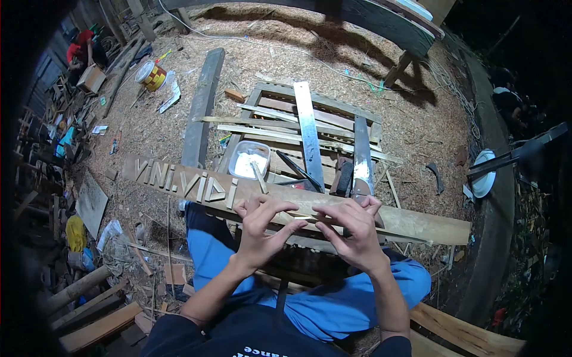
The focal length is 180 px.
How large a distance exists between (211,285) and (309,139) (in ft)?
1.30

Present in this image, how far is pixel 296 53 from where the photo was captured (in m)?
0.98

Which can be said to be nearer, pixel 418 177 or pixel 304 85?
pixel 304 85

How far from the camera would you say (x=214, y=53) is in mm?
887

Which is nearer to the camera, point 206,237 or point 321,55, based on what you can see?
point 206,237

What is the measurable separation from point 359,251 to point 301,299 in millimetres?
319

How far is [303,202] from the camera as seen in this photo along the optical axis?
0.40m

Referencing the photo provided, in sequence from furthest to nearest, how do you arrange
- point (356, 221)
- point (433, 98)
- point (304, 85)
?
point (433, 98) → point (304, 85) → point (356, 221)

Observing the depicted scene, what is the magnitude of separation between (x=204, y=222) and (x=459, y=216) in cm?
151.6

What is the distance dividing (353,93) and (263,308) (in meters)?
1.14

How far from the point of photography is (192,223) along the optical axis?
0.51 metres

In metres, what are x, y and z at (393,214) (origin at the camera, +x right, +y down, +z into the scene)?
(0.250, 0.076, 0.403)

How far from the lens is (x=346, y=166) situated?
434 millimetres

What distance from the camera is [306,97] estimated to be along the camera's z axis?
1.464 feet

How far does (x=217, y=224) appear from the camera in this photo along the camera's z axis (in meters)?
0.49

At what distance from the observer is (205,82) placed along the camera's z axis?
0.85m

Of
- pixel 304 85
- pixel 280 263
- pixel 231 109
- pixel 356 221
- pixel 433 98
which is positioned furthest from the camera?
pixel 433 98

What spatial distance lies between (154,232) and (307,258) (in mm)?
803

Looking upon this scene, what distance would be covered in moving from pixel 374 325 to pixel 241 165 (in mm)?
547

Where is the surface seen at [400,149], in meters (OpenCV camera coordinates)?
(0.615, -0.197, 0.909)

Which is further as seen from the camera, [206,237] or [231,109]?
[231,109]

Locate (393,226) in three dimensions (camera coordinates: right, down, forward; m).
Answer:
(0.249, 0.105, 0.396)

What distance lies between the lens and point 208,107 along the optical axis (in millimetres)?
845
